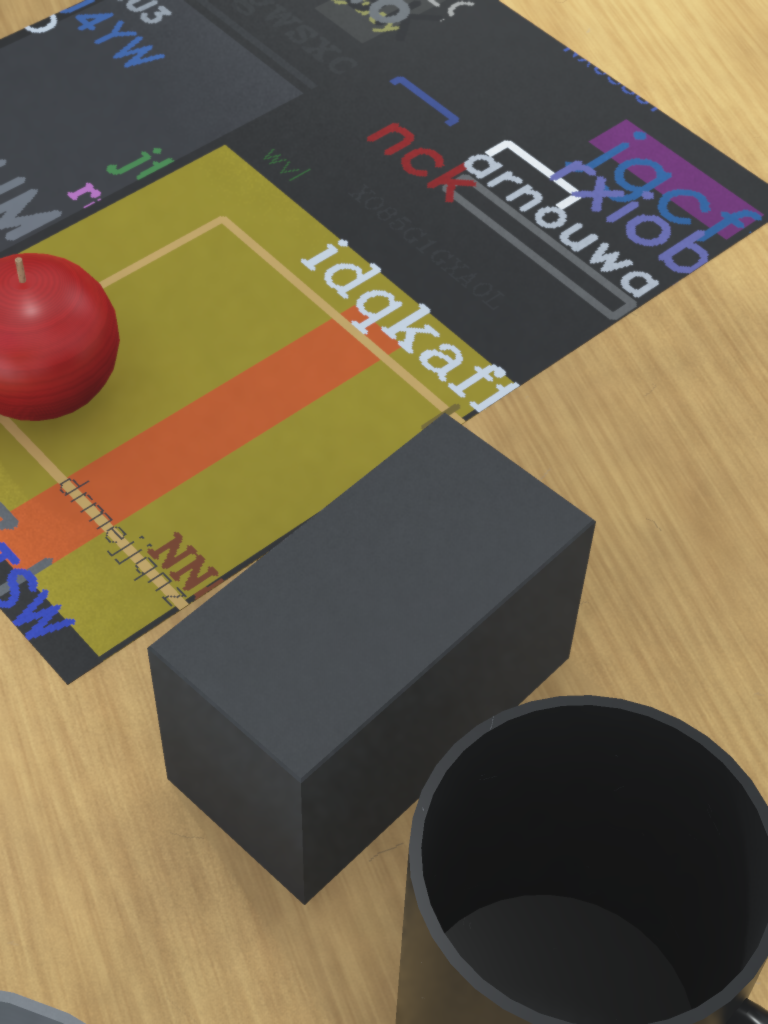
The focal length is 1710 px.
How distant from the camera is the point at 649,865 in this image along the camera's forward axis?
490mm

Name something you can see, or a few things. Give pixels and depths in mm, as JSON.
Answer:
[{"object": "box", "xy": [368, 651], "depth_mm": 492}]

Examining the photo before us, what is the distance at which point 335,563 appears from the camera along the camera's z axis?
0.511 m

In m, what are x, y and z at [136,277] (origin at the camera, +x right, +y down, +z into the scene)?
(-0.100, -0.095, 0.693)

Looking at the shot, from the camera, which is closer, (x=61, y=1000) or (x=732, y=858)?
(x=732, y=858)

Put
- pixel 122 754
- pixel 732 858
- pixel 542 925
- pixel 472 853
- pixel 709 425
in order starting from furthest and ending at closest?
pixel 709 425, pixel 122 754, pixel 542 925, pixel 472 853, pixel 732 858

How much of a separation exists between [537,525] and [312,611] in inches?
2.96

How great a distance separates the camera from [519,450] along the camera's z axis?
0.642 m

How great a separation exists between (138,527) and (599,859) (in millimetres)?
212

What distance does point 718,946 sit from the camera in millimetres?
470

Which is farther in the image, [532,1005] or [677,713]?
[677,713]

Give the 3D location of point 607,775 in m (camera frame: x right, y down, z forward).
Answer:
(0.061, 0.072, 0.465)

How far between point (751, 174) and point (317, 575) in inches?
13.26

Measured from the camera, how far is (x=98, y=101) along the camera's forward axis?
760 mm

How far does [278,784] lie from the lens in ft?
1.571

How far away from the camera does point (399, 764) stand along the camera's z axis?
517 millimetres

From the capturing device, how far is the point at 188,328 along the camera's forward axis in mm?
676

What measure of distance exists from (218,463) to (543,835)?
0.682ft
